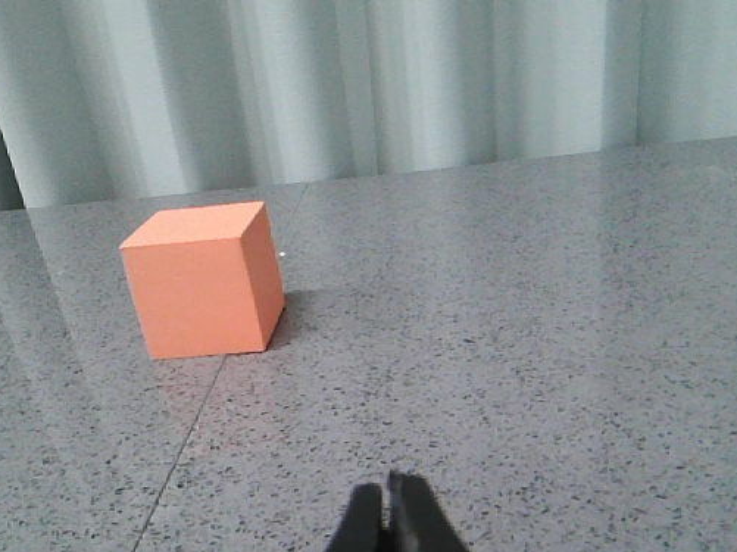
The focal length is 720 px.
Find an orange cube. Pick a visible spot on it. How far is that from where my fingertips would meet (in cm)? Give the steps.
Where the fingertips would meet: pixel (396, 535), depth ≈ 11.7 cm
Orange cube: pixel (203, 276), depth ≈ 35.5 cm
Forward = object depth - fingertip depth = 35.5 - 11.7 = 23.8 cm
Right of the fingertips ≈ -8.8 cm
Down from the fingertips ≈ -6.1 cm
Straight-line distance = √(forward² + right² + down²) = √(23.8² + (-8.8)² + (-6.1)²) = 26.1 cm
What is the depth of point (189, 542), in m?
0.24
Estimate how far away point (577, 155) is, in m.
0.67
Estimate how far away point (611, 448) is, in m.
0.27
